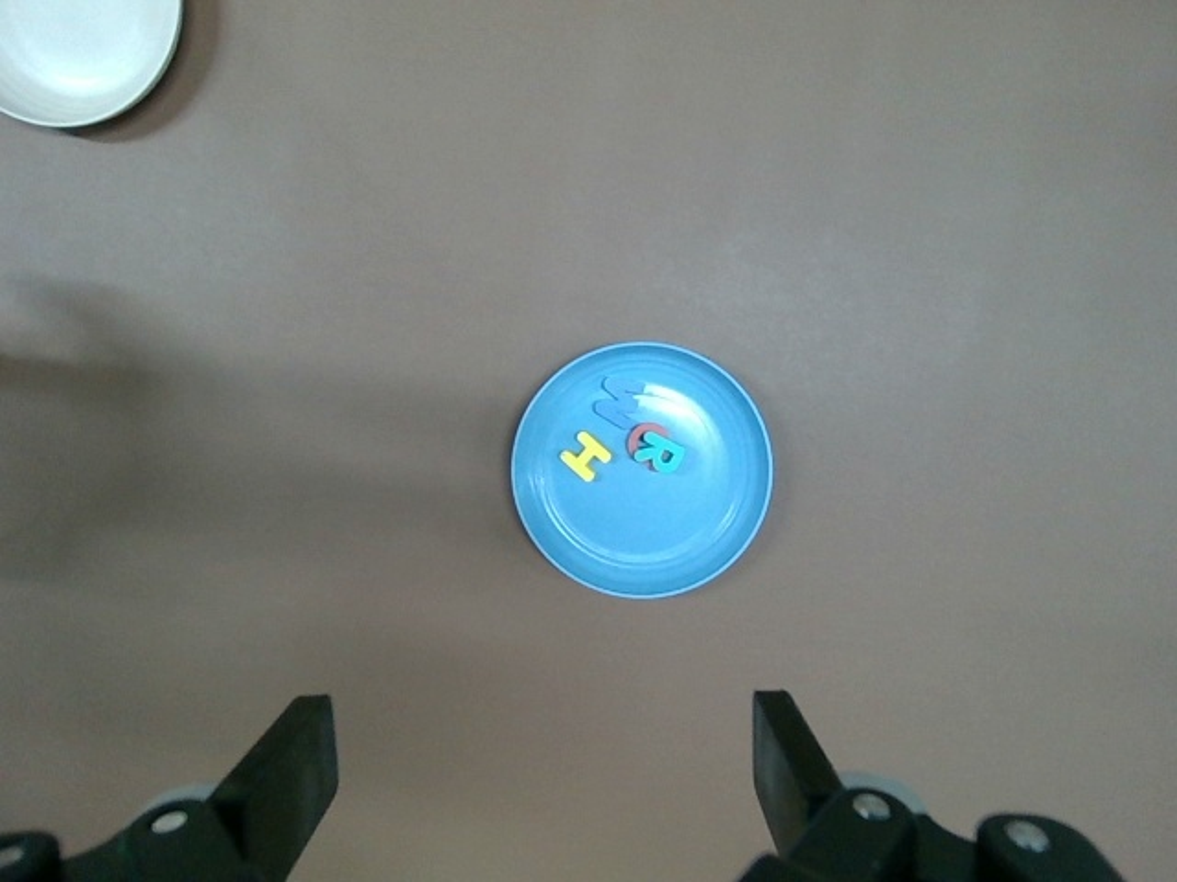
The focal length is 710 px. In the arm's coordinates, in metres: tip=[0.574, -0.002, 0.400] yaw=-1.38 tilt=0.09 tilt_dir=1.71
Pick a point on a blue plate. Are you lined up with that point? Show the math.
Blue plate: pixel (644, 451)
Going straight down, the gripper lands at: (619, 463)
Offset right in the picture ~ 0.019 m
Offset up in the picture ~ 0.011 m
Picture right, in the arm's axes = (cos(yaw), sin(yaw)) = (cos(-1.38), sin(-1.38)) = (0.190, -0.982)
Picture up, in the arm's axes = (-sin(yaw), cos(yaw)) = (0.982, 0.190)
Move = offset right * picture right + offset up * picture up = 0.019 * (0.190, -0.982) + 0.011 * (0.982, 0.190) = (0.014, -0.017) m
New position = tip + move = (0.574, -0.002) + (0.014, -0.017) = (0.588, -0.019) m
Length of the move = sqrt(0.014**2 + (-0.017)**2) = 0.022 m
Lined up (within 0.02 m)? 0.022 >= 0.02, so no
